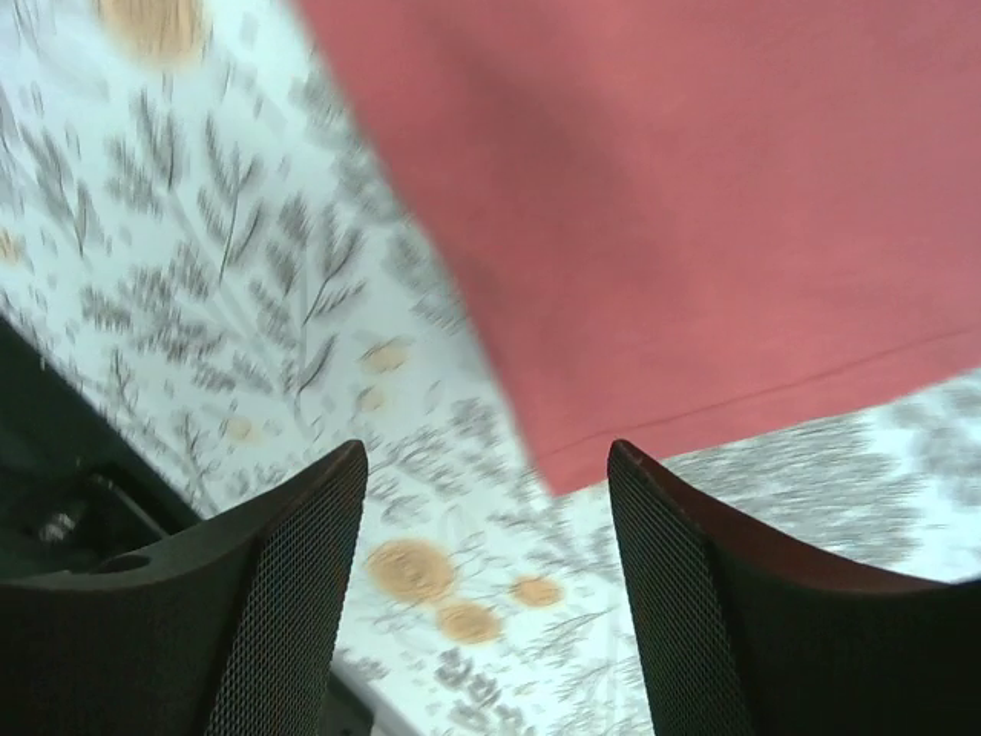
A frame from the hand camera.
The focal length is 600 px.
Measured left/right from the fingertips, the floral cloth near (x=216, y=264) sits 0.09 meters to the left.
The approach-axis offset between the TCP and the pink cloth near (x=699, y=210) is 0.07 meters.
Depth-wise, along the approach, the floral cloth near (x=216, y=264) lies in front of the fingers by 0.07 meters.
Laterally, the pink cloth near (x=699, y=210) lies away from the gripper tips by 0.06 meters to the right.
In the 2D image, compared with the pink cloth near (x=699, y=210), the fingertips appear lower.
